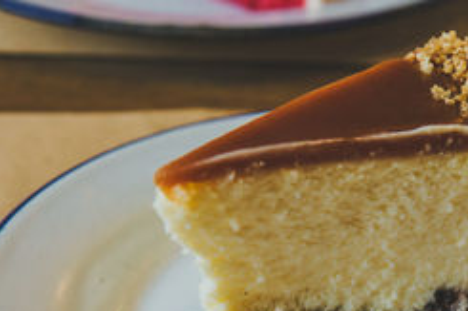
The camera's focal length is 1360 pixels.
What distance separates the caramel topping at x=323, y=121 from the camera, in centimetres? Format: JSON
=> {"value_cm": 35.5}
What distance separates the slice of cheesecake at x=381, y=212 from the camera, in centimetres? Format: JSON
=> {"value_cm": 36.8}
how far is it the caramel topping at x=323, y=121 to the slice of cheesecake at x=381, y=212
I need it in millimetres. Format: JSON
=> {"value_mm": 31}
